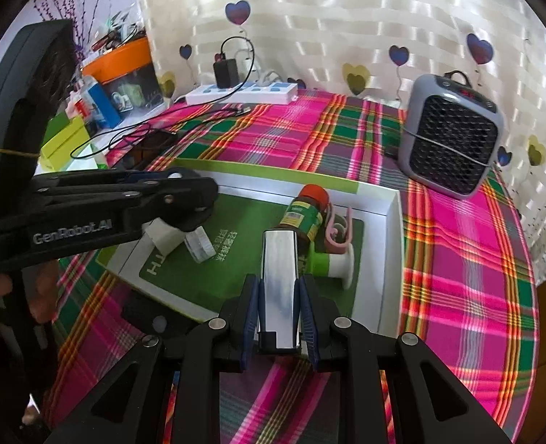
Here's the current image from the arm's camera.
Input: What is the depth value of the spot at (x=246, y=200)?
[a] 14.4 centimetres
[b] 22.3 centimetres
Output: b
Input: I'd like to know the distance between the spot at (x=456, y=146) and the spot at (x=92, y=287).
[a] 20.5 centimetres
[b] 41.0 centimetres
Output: b
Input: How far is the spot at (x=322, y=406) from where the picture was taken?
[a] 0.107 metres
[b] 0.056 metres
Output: a
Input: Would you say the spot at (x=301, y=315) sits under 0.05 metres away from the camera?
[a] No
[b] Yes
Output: a
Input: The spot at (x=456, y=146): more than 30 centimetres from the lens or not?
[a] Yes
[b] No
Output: b
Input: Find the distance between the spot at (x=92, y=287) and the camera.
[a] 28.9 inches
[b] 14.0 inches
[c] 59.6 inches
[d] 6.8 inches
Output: d
